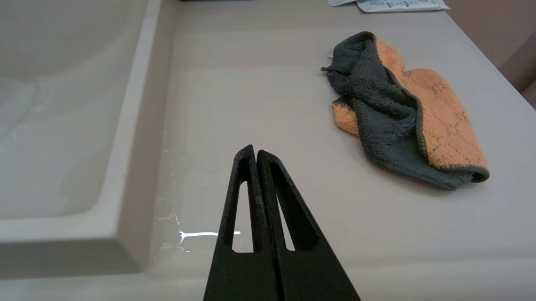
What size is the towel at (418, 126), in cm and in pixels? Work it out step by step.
True size ≈ 17.3 cm
Endpoints: (324, 68), (487, 168)
Size in the image = √((487 - 324)² + (168 - 68)²) = 191 px
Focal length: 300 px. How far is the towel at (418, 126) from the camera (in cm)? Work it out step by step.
Depth = focal length × true size / size in the image = 300 × 17.3 / 191 = 27.2 cm
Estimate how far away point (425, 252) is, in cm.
22.7
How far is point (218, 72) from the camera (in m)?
0.33
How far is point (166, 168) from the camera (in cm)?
26.9
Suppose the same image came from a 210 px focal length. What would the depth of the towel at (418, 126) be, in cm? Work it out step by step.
Depth = focal length × true size / size in the image = 210 × 17.3 / 191 = 19.0 cm
